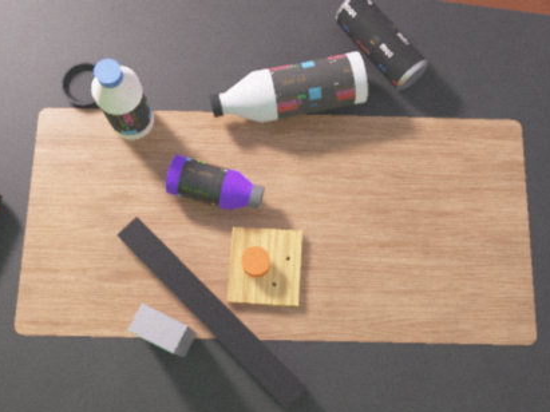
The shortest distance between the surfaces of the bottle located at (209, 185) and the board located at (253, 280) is 2.1 centimetres.
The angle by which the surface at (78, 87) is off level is 1°.
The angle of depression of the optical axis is 74°.
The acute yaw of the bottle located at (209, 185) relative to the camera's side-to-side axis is 16°.
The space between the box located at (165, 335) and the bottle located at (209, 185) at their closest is 14.5 centimetres.
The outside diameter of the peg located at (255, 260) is 3.5 centimetres.
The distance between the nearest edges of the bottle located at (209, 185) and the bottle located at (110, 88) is 6.2 centimetres.
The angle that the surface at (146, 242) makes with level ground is 0°.
